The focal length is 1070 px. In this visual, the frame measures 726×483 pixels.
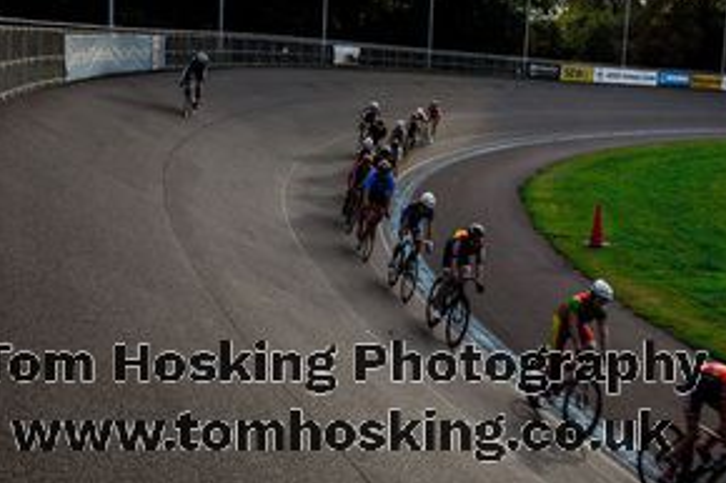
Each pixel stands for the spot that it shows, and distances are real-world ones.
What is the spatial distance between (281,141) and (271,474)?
80.2 ft

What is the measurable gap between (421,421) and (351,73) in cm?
4747

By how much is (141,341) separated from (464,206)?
19.5 meters

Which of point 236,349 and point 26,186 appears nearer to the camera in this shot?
point 236,349

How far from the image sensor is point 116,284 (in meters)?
11.8

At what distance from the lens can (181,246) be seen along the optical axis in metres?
14.9

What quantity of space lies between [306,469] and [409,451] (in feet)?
5.12

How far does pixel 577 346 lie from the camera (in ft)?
42.3

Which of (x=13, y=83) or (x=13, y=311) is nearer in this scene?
(x=13, y=311)

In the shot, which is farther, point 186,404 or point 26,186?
point 26,186

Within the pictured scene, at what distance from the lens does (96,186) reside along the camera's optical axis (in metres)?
16.7

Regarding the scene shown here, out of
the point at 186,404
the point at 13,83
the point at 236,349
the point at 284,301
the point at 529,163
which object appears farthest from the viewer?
the point at 529,163

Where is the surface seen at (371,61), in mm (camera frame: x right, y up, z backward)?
(546, 11437, -67255)

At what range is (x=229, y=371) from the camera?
1034 cm

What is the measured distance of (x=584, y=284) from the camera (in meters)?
21.8

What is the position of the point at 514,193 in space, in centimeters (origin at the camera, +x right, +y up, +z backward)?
(451, 142, -3183)

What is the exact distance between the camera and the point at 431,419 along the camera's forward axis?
11276mm

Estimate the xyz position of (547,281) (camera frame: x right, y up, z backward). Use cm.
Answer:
(370, -80, -2156)

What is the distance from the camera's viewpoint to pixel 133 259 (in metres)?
13.2

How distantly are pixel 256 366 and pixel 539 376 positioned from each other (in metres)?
3.92

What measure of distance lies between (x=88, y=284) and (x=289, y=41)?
4797cm

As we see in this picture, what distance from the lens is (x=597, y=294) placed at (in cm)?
1278

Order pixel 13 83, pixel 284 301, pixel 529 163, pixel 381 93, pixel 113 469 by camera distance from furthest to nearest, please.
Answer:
pixel 381 93 > pixel 529 163 > pixel 13 83 > pixel 284 301 > pixel 113 469
